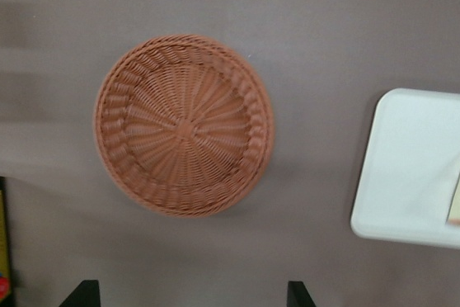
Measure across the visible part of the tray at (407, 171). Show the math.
Actual span ≈ 27.5 cm
Opposite edges: (414, 244), (430, 92)
Span in the image = √((430 - 414)² + (244 - 92)²) = 153 px
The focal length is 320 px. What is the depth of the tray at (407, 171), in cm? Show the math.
Depth = focal length × actual span / span in the image = 320 × 27.5 / 153 = 57.5 cm
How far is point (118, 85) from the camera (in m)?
0.516
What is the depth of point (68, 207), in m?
0.628
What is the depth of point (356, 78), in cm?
53.1
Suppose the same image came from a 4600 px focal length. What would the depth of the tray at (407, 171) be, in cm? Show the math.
Depth = focal length × actual span / span in the image = 4600 × 27.5 / 153 = 826.8 cm
